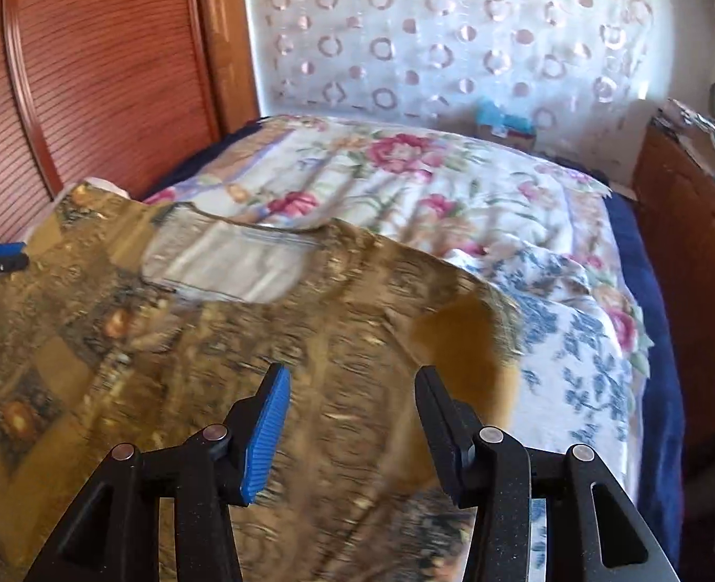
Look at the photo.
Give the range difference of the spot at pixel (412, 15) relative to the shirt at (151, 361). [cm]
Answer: About 107 centimetres
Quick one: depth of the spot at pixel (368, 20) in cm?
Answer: About 133 centimetres
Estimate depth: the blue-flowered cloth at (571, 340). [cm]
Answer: About 18 centimetres
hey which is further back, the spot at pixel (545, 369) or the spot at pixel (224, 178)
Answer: The spot at pixel (224, 178)
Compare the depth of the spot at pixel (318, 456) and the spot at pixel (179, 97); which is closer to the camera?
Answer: The spot at pixel (318, 456)
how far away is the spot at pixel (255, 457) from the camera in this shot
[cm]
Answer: About 7 centimetres
